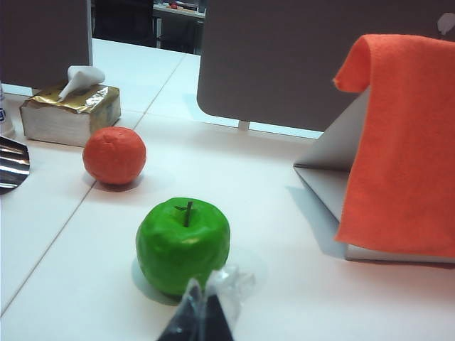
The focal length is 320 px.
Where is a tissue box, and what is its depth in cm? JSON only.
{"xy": [68, 121], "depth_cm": 46.5}
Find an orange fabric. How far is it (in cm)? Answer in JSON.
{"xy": [399, 209], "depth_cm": 33.9}
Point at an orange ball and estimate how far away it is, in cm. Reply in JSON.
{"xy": [114, 156], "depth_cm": 37.2}
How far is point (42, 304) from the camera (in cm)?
25.3
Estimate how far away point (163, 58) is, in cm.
113.4
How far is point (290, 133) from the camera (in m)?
0.68
